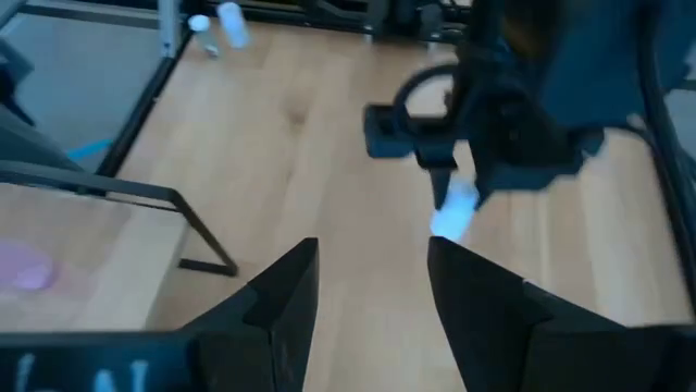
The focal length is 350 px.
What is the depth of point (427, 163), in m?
0.273
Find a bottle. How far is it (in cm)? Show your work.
Location: (456, 210)
Edge pixels: (443, 203), (473, 217)
Size in the image = √((473 − 443)² + (217 − 203)²) = 33 px
Actual size ≈ 3.0 cm
Distance from the camera = focal length × actual size ÷ size in the image = 350 × 3.0 ÷ 33 = 31.8 cm
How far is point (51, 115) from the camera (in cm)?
139.8
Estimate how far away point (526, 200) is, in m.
0.448
